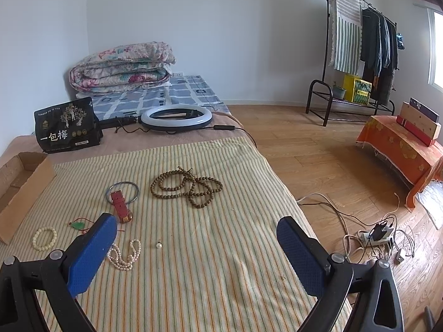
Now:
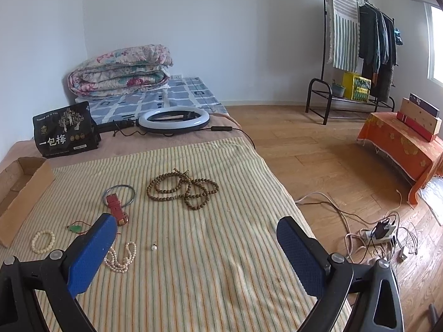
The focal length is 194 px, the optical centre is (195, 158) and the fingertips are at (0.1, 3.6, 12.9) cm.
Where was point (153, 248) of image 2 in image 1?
[158, 246]
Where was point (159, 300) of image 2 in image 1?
[164, 298]
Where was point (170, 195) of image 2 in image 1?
[174, 193]
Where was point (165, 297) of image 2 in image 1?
[171, 295]
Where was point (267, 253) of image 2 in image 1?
[270, 251]
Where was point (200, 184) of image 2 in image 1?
[204, 182]
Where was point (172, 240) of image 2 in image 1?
[177, 238]
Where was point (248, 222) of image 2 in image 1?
[251, 221]
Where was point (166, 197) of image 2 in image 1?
[170, 194]
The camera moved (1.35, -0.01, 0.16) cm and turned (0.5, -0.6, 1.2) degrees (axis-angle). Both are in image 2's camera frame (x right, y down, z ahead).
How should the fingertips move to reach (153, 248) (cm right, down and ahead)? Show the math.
Same point in image 1: (158, 246)
Lens distortion: too large to triangulate
Estimated depth ≈ 27.1 cm
Right of the camera ≈ -6.3 cm
Down from the camera ≈ 13.9 cm
From the fingertips = (right, down, depth) - fingertips = (-6.3, 13.9, 27.1) - (0.1, 3.6, 12.9) = (-6.4, 10.3, 14.2) cm
Would the fingertips close on that exact spot? no
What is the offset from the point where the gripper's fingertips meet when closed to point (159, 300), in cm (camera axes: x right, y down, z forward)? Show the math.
Same point in image 1: (164, 298)
Lens distortion: too large to triangulate
Estimated depth ≈ 20.2 cm
Right of the camera ≈ -4.7 cm
Down from the camera ≈ 18.8 cm
From the fingertips = (right, down, depth) - fingertips = (-4.7, 18.8, 20.2) - (0.1, 3.6, 12.9) = (-4.8, 15.2, 7.3) cm
Would the fingertips close on that exact spot? no
